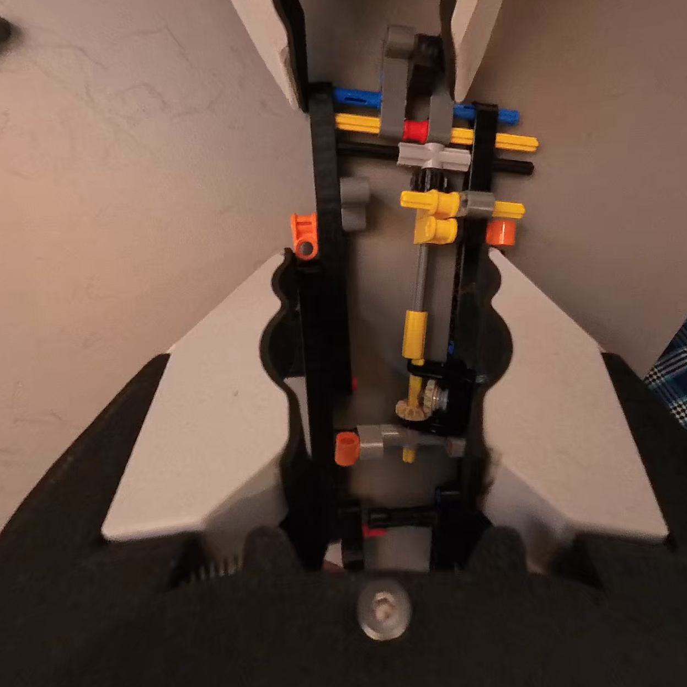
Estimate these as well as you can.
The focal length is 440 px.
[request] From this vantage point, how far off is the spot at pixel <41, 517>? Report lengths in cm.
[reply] 7.0 cm
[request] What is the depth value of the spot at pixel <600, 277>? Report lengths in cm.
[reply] 15.6 cm
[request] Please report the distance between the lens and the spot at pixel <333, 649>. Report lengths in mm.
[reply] 50 mm
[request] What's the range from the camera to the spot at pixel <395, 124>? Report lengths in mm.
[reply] 135 mm
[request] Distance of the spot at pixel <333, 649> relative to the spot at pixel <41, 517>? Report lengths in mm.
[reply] 46 mm
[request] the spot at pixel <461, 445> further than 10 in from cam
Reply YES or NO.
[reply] NO
